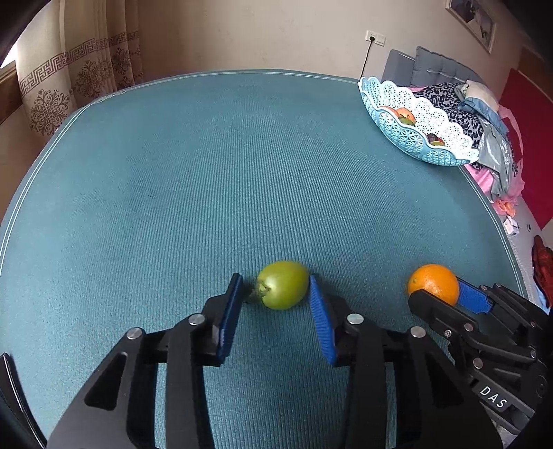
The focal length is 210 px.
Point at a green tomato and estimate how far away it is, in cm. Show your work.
Position in the image: (283, 283)
Edge pixels: (256, 285), (308, 285)
Size in the image = 308 - 256 = 52 px
Real size ≈ 3.0 cm
Distance = focal length · real size / size in the image = 210 · 3.0 / 52 = 12.1 cm
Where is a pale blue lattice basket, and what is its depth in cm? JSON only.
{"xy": [377, 94], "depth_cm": 28.6}
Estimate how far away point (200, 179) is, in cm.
17.5
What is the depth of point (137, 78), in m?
0.83
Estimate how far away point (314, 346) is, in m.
0.11
